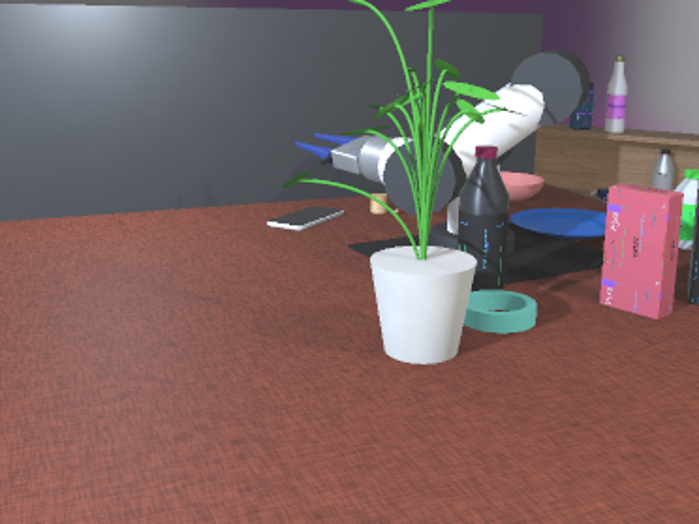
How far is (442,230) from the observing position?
1.451 meters

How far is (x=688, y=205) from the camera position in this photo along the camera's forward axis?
145.9cm

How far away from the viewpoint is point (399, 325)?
38.87 inches

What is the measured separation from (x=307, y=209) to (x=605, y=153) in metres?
1.427

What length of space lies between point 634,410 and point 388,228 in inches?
31.04

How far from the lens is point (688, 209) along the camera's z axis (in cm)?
146.0

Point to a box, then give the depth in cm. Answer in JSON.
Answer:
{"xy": [641, 248], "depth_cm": 113.5}

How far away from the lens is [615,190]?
114.8 centimetres

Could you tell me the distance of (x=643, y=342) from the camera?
1.061 meters

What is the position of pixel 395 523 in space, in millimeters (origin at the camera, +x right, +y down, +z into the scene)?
(37, 204, 694)

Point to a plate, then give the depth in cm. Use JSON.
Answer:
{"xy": [562, 222], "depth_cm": 163.9}

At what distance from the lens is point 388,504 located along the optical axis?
72.0 cm

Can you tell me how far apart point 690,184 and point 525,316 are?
551mm

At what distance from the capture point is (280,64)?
5.960 feet

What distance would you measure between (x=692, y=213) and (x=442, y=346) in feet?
2.264

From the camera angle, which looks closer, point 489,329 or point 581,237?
point 489,329

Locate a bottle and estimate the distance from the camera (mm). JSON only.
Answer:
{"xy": [485, 220], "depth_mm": 1154}

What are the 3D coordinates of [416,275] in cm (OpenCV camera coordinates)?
(7.3, 1.4, 95.1)
